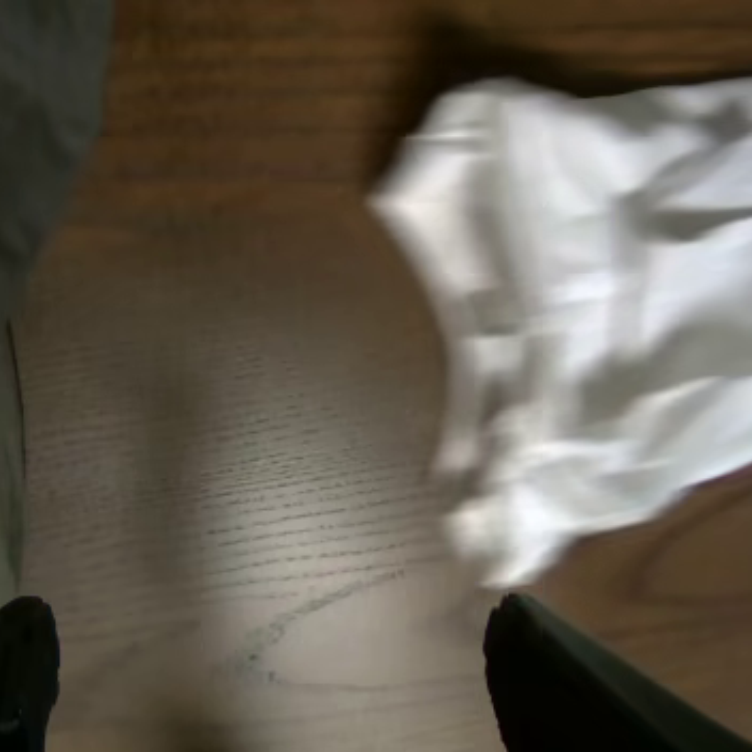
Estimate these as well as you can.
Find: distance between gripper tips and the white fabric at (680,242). 29.3 centimetres.
